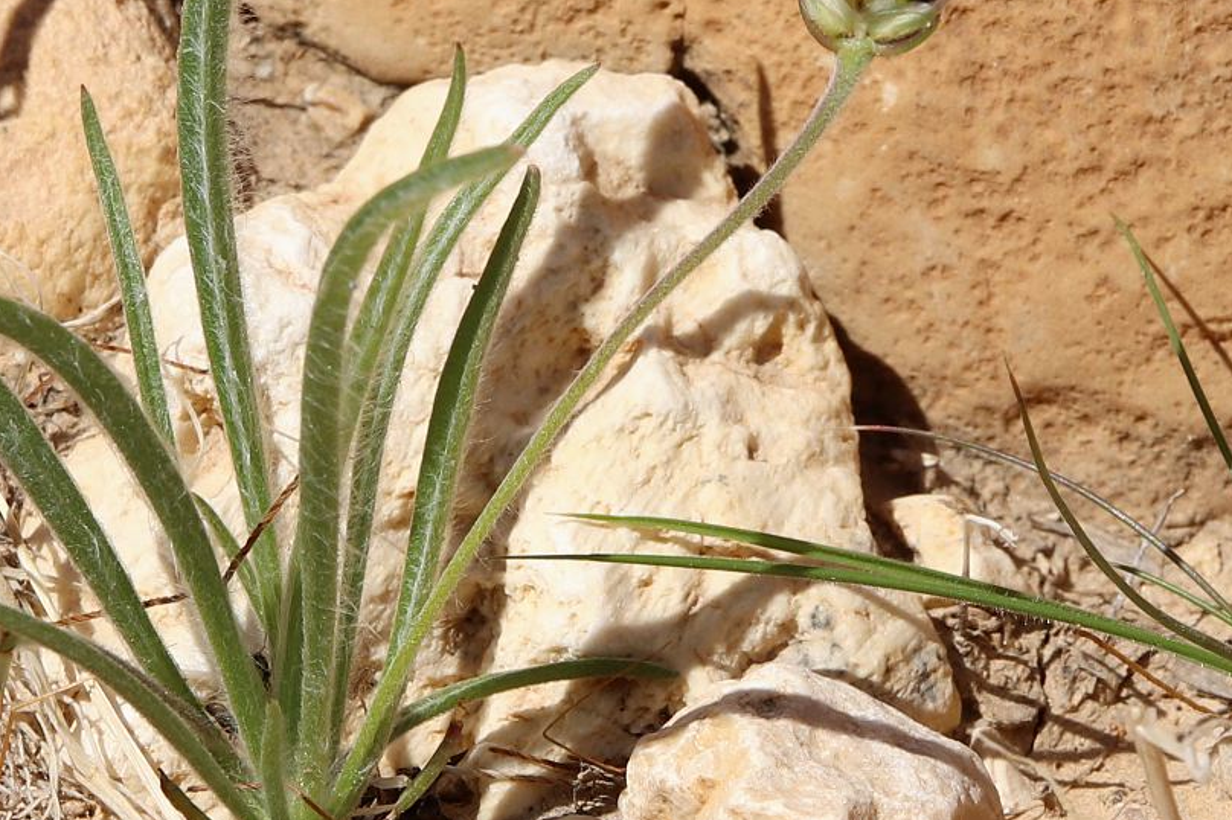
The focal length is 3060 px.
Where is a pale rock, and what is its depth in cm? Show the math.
Location: (624, 453)
Opposite edges: (246, 217), (956, 697)
Apparent size = sqrt((956 - 246)^2 + (697 - 217)^2) = 857 px
Real size ≈ 5.6 cm
Distance from the camera = focal length * real size / apparent size = 3060 * 5.6 / 857 = 20.0 cm
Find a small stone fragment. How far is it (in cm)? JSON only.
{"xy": [811, 810], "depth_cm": 18.0}
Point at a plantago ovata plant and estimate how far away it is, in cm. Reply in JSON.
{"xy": [352, 378], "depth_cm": 17.1}
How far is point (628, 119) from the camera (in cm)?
21.0
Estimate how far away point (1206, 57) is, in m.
0.202
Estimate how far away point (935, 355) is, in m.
0.217
